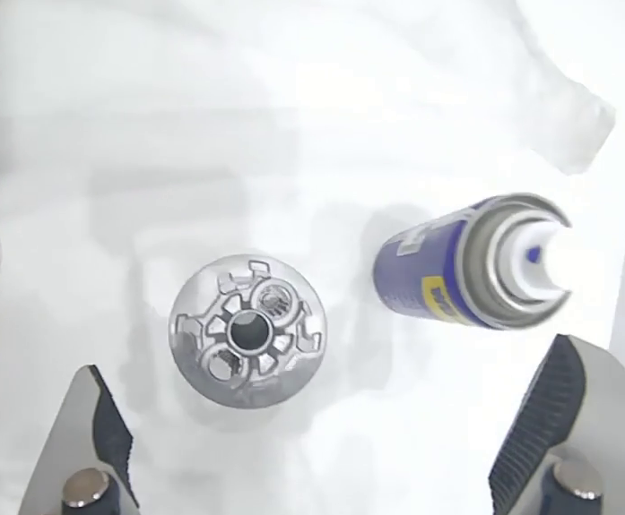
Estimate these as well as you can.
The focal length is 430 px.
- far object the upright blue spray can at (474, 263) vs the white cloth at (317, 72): white cloth
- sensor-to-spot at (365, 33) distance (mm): 228
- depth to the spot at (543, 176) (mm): 240
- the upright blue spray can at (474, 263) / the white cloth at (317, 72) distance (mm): 139
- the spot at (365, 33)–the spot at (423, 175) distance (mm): 76
